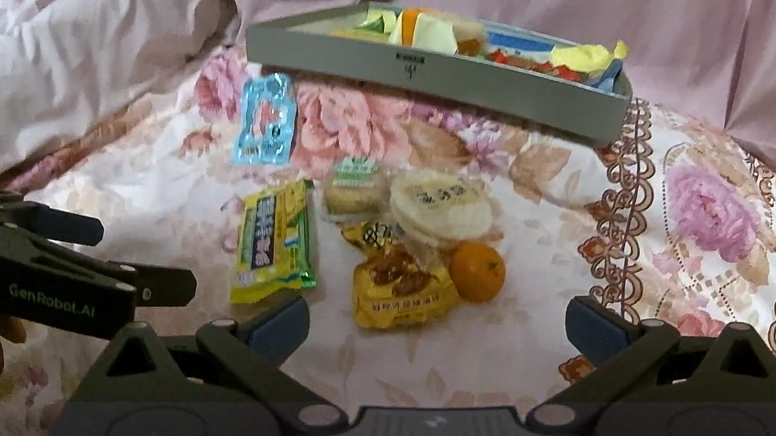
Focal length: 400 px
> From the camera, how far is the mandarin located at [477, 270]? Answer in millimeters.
Its depth is about 244mm.
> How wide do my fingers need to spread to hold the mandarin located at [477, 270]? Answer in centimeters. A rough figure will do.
Just about 4cm.
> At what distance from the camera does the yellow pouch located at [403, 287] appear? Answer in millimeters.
Around 242mm.
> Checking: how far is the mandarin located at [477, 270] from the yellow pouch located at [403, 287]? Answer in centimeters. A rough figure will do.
About 5cm apart.
